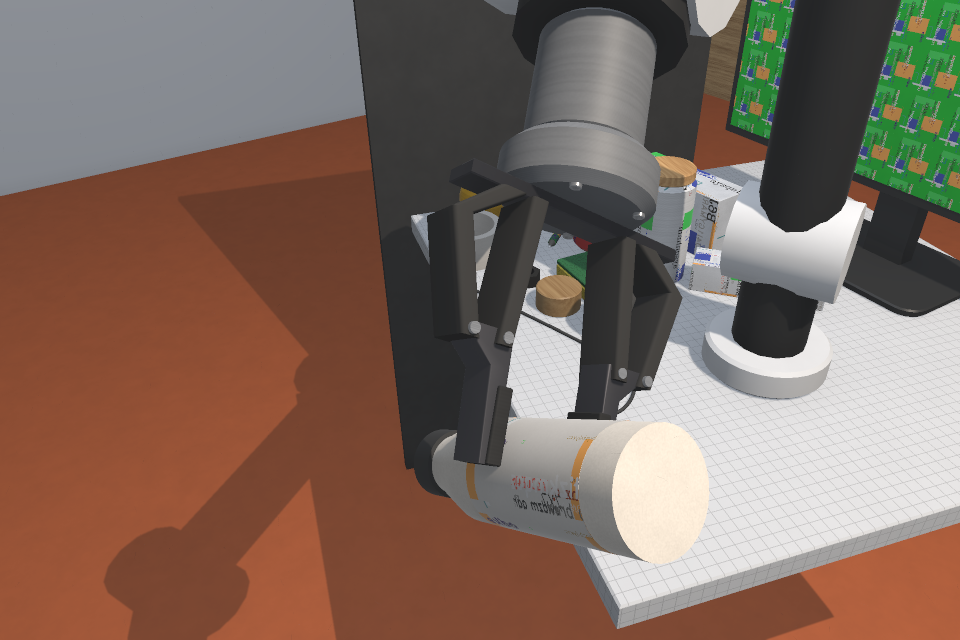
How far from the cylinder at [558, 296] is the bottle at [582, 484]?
671 mm

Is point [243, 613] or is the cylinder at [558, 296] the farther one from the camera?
point [243, 613]

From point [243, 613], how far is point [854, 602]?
1241 mm

